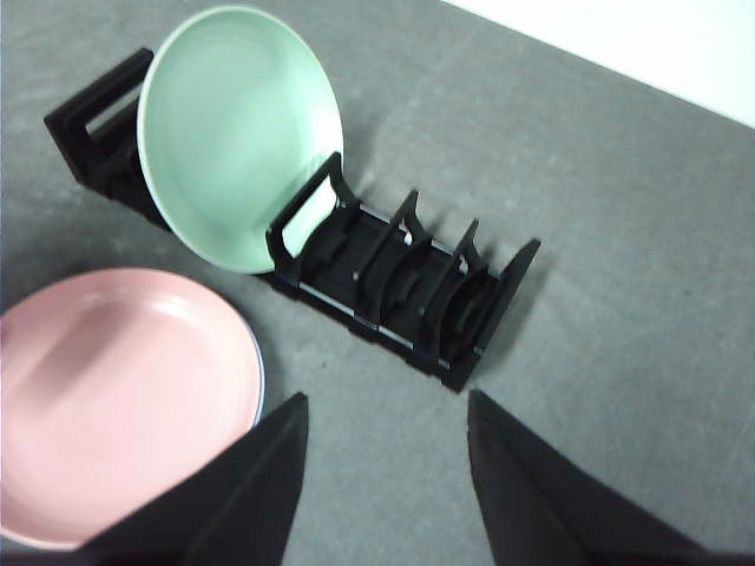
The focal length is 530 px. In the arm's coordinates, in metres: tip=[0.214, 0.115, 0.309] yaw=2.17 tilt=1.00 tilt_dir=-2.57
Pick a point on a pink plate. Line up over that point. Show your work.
Pink plate: at (132, 368)
Where the gripper would land: below the image
Offset right in the image ≈ -0.182 m
Offset up in the image ≈ 0.136 m
Image right, in the arm's axes = (cos(yaw), sin(yaw)) = (cos(2.17), sin(2.17)) = (-0.564, 0.826)
Image up, in the arm's axes = (-sin(yaw), cos(yaw)) = (-0.826, -0.564)
Move = offset right × image right + offset up × image up = -0.182 × (-0.564, 0.826) + 0.136 × (-0.826, -0.564) = (-0.010, -0.227) m
New position = tip + move = (0.214, 0.115) + (-0.010, -0.227) = (0.204, -0.112) m
Length of the move = √((-0.010)² + (-0.227)²) = 0.227 m
Lined up before moving (within 0.02 m)? 0.227 ≥ 0.02, so no
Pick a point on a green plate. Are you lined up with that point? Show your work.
Green plate: at (240, 118)
Where the gripper would land: below the image
Offset right in the image ≈ -0.113 m
Offset up in the image ≈ 0.311 m
Image right, in the arm's axes = (cos(yaw), sin(yaw)) = (cos(2.17), sin(2.17)) = (-0.564, 0.826)
Image up, in the arm's axes = (-sin(yaw), cos(yaw)) = (-0.826, -0.564)
Move = offset right × image right + offset up × image up = -0.113 × (-0.564, 0.826) + 0.311 × (-0.826, -0.564) = (-0.193, -0.269) m
New position = tip + move = (0.214, 0.115) + (-0.193, -0.269) = (0.021, -0.154) m
Length of the move = √((-0.193)² + (-0.269)²) = 0.331 m
Lined up (within 0.02 m)? 0.331 ≥ 0.02, so no
